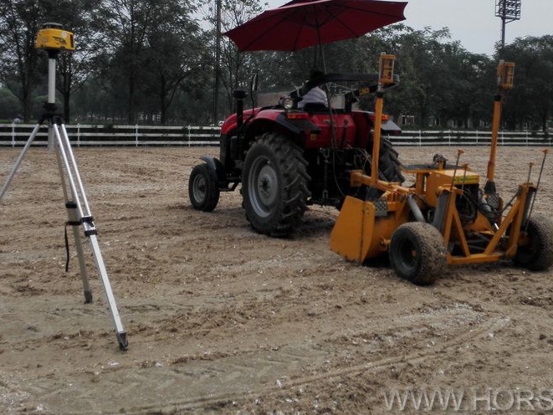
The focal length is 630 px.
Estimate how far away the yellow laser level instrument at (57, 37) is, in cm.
392.0
